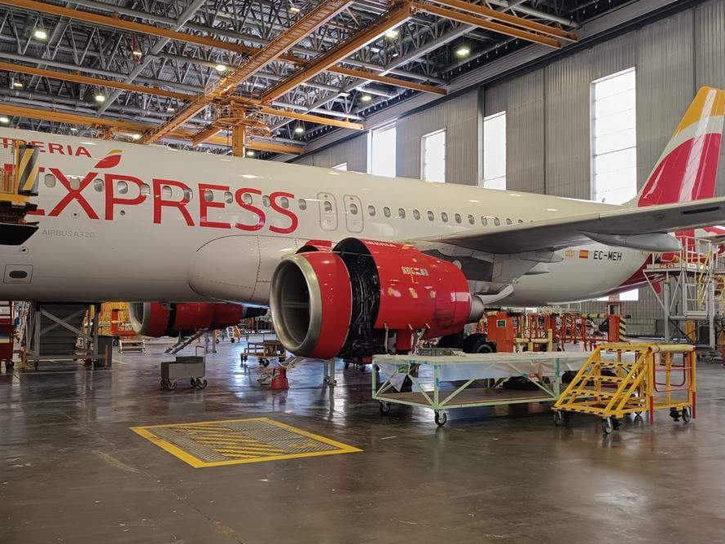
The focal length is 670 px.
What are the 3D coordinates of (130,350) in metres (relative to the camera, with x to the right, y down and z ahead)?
(-8.43, 2.86, 23.75)

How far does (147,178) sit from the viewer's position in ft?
33.1

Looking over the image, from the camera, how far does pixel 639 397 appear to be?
8587 mm

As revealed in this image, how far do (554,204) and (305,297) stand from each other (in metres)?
7.78

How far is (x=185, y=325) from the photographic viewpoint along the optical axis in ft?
47.5

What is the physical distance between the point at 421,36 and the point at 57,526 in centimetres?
2451

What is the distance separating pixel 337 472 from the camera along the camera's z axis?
5.55 m

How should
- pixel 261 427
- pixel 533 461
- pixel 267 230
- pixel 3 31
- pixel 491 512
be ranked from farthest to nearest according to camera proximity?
pixel 3 31 → pixel 267 230 → pixel 261 427 → pixel 533 461 → pixel 491 512

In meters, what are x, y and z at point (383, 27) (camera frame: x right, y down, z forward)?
(0.64, -7.71, 21.12)

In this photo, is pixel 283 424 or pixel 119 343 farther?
pixel 119 343

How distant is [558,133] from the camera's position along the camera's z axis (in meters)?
25.7

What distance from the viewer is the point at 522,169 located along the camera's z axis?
27114mm

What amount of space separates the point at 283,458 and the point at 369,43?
20.7 meters

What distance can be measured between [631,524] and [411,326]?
4770mm

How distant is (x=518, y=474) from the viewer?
18.6ft

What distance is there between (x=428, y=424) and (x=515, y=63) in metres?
21.9

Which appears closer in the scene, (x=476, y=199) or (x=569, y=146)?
(x=476, y=199)

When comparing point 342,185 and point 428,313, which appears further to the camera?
point 342,185

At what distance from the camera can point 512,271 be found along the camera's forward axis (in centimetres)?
1181

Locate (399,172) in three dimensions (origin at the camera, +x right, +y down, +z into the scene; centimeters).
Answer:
(180, -491, 3301)

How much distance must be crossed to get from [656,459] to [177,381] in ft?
27.4

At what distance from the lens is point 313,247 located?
10176 mm

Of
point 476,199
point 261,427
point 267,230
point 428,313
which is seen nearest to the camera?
point 261,427
